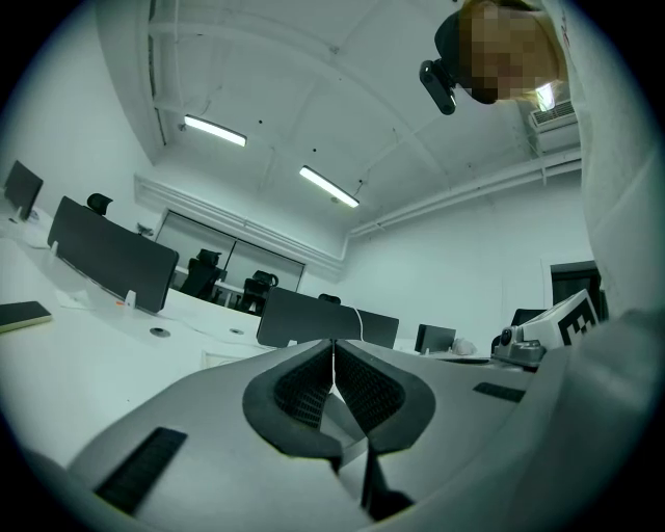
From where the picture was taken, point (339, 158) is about 2.454 m away.
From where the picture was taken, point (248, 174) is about 3.040 m away.
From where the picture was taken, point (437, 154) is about 1.804 m away.
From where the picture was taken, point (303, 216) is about 3.684 m away.
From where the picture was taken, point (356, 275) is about 3.626 m away.
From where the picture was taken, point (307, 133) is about 2.106 m away.
